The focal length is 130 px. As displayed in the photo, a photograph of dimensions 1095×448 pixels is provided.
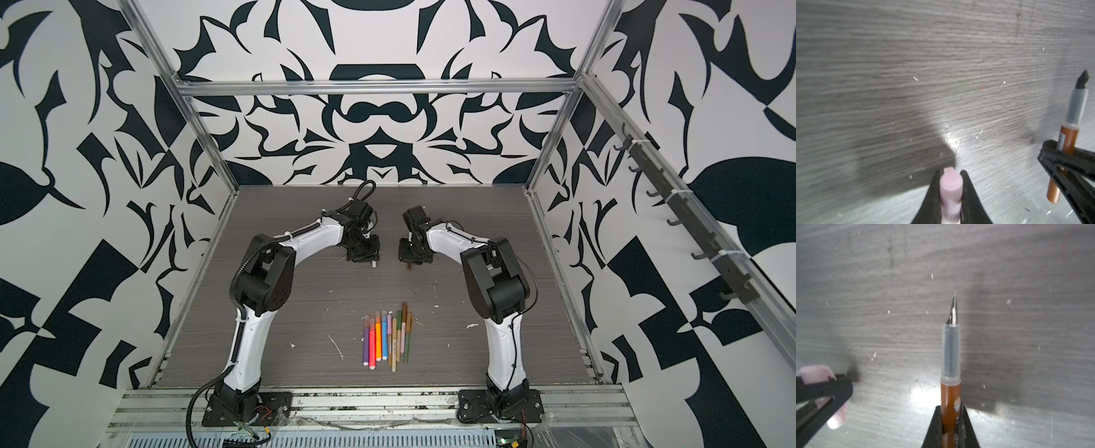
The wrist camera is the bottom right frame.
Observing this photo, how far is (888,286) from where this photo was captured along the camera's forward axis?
0.103 metres

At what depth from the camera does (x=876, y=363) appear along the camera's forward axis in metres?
0.120

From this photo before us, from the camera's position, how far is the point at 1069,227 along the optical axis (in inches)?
2.62

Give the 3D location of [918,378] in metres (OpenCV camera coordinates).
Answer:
(-0.022, 0.033, 0.109)

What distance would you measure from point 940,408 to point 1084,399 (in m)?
0.091

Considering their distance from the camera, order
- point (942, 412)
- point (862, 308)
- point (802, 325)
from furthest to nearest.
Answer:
point (802, 325), point (862, 308), point (942, 412)

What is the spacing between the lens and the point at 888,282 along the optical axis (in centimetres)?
10.3

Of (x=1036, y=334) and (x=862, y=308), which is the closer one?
(x=1036, y=334)

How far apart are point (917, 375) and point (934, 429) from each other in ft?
0.154

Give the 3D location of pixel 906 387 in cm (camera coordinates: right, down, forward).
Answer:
(-3.4, 4.2, 11.5)

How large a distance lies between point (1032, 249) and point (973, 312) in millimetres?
47

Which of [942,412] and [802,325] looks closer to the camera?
[942,412]

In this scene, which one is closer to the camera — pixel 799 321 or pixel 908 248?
pixel 908 248

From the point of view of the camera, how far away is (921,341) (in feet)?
0.337

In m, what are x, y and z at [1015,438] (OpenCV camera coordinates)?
(0.052, 0.071, 0.094)

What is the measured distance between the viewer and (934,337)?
99 millimetres

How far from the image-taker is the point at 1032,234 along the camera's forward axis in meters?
0.072

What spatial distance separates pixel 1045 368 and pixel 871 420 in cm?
16.1

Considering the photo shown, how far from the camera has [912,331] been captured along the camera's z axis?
0.340 feet

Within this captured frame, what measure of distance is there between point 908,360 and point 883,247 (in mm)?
82

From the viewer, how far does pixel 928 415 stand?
0.371ft

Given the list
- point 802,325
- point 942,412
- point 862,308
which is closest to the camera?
point 942,412

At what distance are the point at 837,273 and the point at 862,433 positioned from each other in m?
0.150
